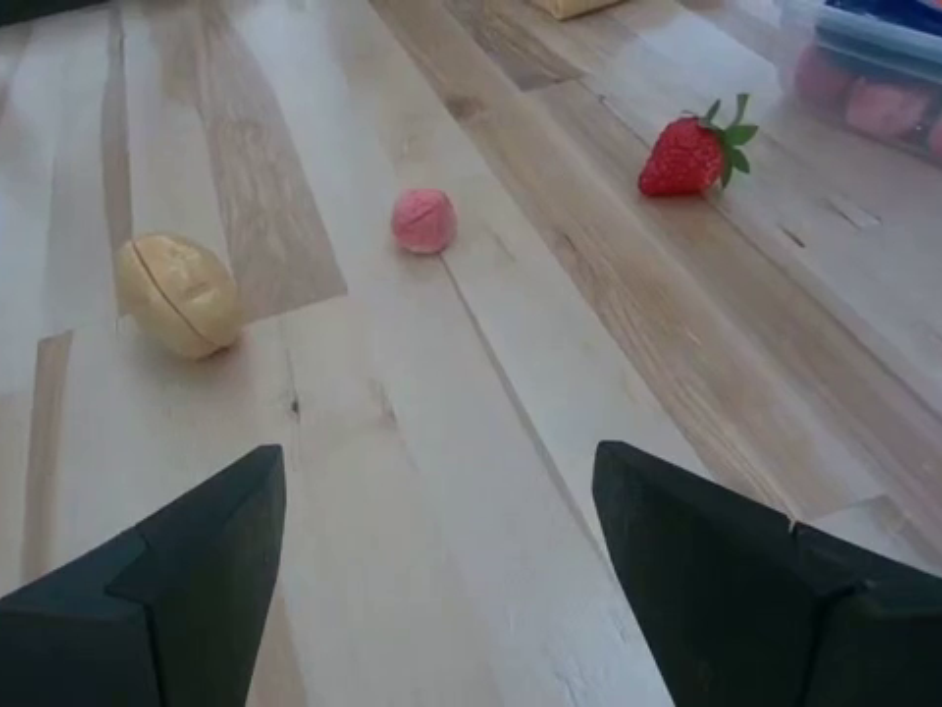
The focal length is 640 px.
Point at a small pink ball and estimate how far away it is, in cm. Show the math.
Pixel: (424, 217)
Edges: (393, 220), (456, 220)
Apparent span = 456 - 393 = 63 px
Physical span ~ 2.7 cm
Depth = focal length * physical span / apparent span = 640 * 2.7 / 63 = 27.4 cm
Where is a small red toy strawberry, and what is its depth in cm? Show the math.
Pixel: (695, 158)
Edges: (685, 116), (706, 187)
Apparent span = sqrt((706 - 685)**2 + (187 - 116)**2) = 74 px
Physical span ~ 3.2 cm
Depth = focal length * physical span / apparent span = 640 * 3.2 / 74 = 27.7 cm
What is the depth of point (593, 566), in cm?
18.8
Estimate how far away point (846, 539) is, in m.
0.18
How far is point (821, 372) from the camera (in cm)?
22.1
